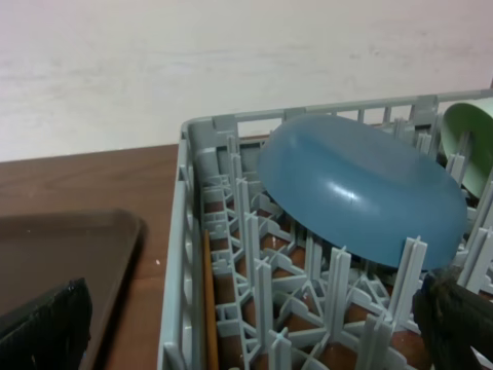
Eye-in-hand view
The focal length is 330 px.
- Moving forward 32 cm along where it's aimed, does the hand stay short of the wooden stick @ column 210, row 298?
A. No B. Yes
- A.
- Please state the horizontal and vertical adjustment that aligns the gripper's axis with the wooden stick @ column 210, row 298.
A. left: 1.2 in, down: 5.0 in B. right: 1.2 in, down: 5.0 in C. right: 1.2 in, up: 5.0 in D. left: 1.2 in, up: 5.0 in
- A.
